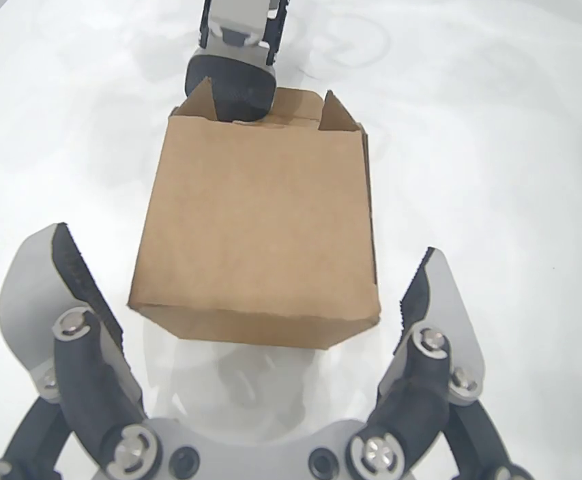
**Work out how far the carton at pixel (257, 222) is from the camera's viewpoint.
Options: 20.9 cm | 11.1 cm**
11.1 cm

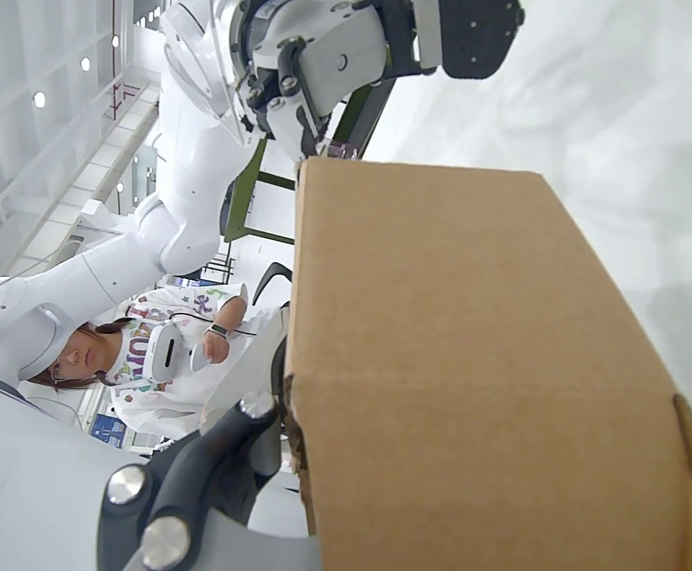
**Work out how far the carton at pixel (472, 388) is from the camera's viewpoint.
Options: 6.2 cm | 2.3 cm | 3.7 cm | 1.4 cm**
6.2 cm

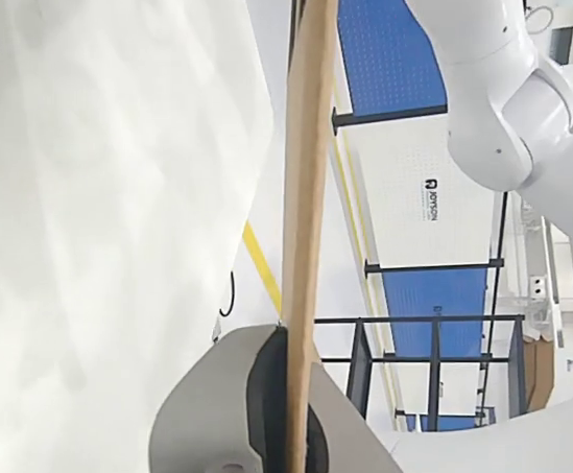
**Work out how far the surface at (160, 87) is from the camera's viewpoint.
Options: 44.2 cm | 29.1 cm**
44.2 cm

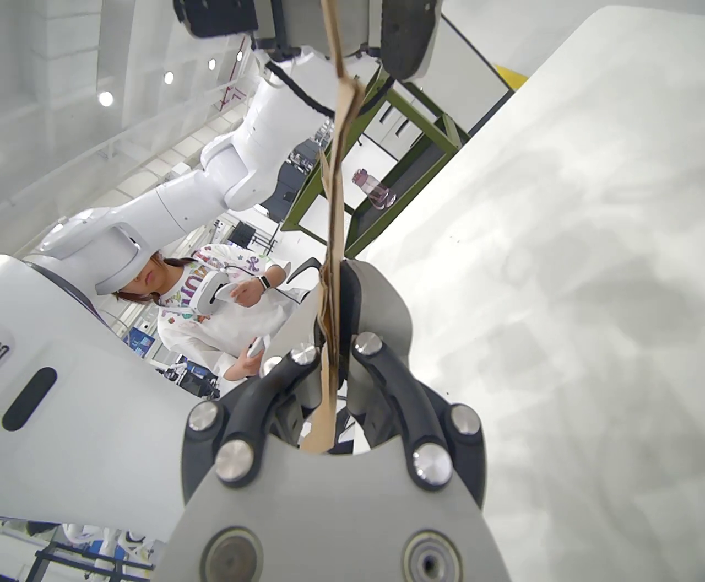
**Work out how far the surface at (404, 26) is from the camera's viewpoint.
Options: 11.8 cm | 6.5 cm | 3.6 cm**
11.8 cm

